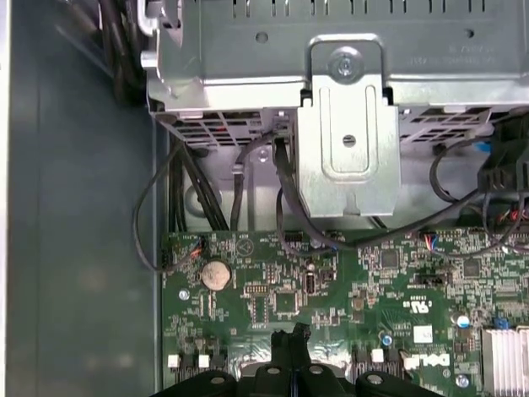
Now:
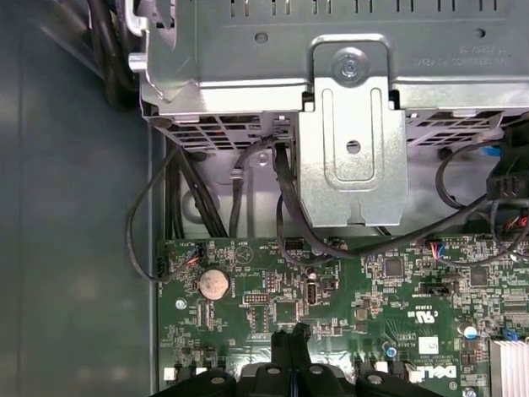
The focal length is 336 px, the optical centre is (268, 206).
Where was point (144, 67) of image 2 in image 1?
[155, 64]
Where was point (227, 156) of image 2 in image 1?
[228, 152]
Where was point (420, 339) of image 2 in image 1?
[415, 328]
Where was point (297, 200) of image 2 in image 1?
[296, 192]
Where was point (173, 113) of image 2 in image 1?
[178, 109]
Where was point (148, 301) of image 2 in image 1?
[153, 292]
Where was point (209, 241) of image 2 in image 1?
[211, 234]
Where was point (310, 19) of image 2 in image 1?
[308, 19]
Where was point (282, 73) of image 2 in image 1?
[281, 71]
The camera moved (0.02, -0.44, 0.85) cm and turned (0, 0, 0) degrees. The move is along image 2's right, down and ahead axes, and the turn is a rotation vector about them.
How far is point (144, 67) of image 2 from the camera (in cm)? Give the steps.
In image 1: (155, 64)
Lens distortion: small
With the camera's turn undone = (155, 64) rotated by (0, 0, 0) degrees = (155, 64)
Disparity in x = 155 − 144 = 11 px
Pixels from centre = 155 − 268 = -113 px
Depth = (focal length × move right − pixels from centre × move ahead) ÷ disparity = (336 × 0.02 − (-113) × 0.85) ÷ 11 = (6.72 − (-96.05)) ÷ 11 = 102.77 ÷ 11 = 9.3 cm
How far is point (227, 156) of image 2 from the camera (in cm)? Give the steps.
In image 1: (228, 152)
Lens distortion: small
With the camera's turn undone = (228, 152) rotated by (0, 0, 0) degrees = (228, 152)
Disparity in y = 152 − 156 = -4 px, too small to triangulate
Depth ≈ 25.3 cm
